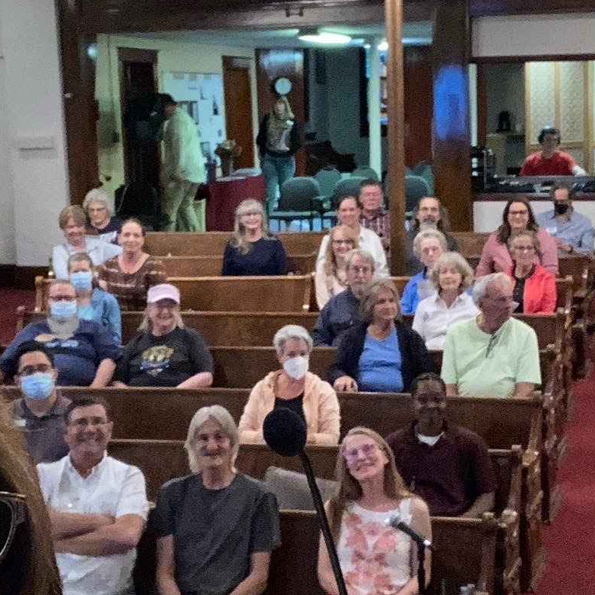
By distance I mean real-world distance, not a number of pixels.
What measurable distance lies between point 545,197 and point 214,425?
25.0ft

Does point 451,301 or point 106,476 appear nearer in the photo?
point 106,476

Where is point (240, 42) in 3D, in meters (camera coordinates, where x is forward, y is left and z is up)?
(16.80, 0.77, 3.45)

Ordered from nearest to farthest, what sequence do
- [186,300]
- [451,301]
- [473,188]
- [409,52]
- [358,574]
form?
1. [358,574]
2. [451,301]
3. [186,300]
4. [473,188]
5. [409,52]

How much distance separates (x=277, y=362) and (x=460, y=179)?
5.38 metres

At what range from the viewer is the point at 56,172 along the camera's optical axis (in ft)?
40.4

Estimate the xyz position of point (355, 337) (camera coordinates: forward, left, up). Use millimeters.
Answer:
(6018, -280, -194)

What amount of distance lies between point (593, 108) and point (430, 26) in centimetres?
308

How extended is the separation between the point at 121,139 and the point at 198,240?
403cm

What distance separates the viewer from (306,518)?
171 inches

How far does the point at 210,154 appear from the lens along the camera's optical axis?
15.9 meters

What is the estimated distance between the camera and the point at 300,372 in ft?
17.9

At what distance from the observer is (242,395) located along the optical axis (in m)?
5.68

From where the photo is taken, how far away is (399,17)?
8.87 meters

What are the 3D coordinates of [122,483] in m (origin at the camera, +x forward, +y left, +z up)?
(4.46, 0.62, -0.66)

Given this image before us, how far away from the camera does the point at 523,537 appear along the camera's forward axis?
5.14 meters

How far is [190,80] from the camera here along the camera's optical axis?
1571 cm

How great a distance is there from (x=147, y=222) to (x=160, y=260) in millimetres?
4640

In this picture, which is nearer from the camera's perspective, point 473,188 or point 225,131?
point 473,188

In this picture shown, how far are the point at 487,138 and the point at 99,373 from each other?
823cm

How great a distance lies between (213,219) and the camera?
14.4 m

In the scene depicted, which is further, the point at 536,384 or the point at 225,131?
the point at 225,131

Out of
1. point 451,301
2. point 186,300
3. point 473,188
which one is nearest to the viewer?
point 451,301
